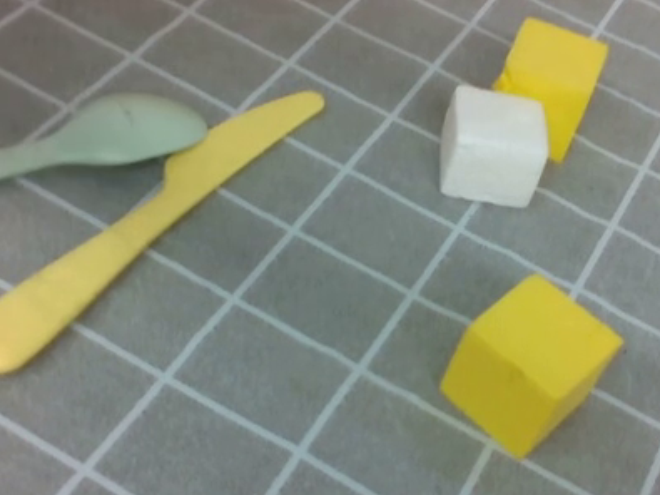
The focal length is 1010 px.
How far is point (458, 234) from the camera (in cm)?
37.4
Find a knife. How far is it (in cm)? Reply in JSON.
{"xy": [19, 325], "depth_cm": 30.5}
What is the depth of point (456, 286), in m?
0.36
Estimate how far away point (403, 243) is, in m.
0.37
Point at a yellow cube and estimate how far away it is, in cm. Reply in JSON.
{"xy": [532, 358], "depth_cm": 29.9}
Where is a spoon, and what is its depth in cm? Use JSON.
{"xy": [122, 129], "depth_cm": 37.2}
